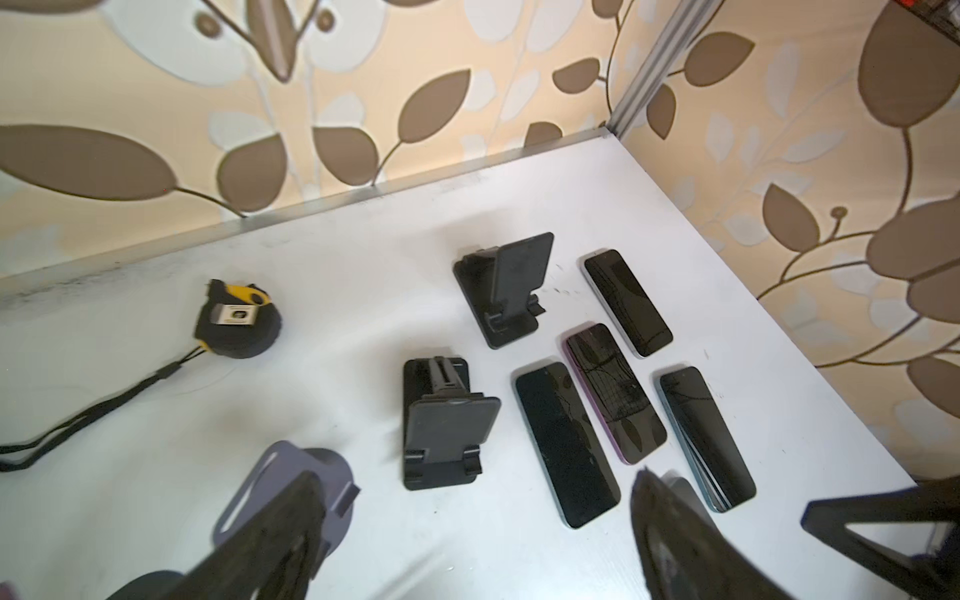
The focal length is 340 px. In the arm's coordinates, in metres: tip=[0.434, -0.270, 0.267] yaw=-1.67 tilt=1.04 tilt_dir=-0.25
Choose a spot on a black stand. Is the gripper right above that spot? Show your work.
Black stand: pixel (448, 415)
Going straight down, the gripper lands at: (406, 514)
Gap right in the picture ≈ 0.016 m
Gap up in the picture ≈ 0.057 m
Picture right, in the arm's axes = (cos(yaw), sin(yaw)) = (cos(-1.67), sin(-1.67)) = (-0.099, -0.995)
Picture up, in the arm's axes = (-sin(yaw), cos(yaw)) = (0.995, -0.099)
Move = gap right × picture right + gap up × picture up = 0.016 × (-0.099, -0.995) + 0.057 × (0.995, -0.099) = (0.055, -0.022) m
Target = tip + move = (0.434, -0.270) + (0.055, -0.022) = (0.489, -0.292) m
Distance to move = √(0.055² + (-0.022)²) = 0.059 m
Lined up (within 0.02 m)? 0.059 ≥ 0.02, so no
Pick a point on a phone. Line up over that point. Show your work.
Phone: pixel (558, 421)
Going straight down, the gripper lands at: (406, 514)
Gap right in the picture ≈ 0.154 m
Gap up in the picture ≈ 0.081 m
Picture right, in the arm's axes = (cos(yaw), sin(yaw)) = (cos(-1.67), sin(-1.67)) = (-0.099, -0.995)
Picture up, in the arm's axes = (-sin(yaw), cos(yaw)) = (0.995, -0.099)
Move = gap right × picture right + gap up × picture up = 0.154 × (-0.099, -0.995) + 0.081 × (0.995, -0.099) = (0.065, -0.161) m
Target = tip + move = (0.434, -0.270) + (0.065, -0.161) = (0.499, -0.431) m
Distance to move = √(0.065² + (-0.161)²) = 0.174 m
Lined up already (within 0.02 m)? 0.174 ≥ 0.02, so no
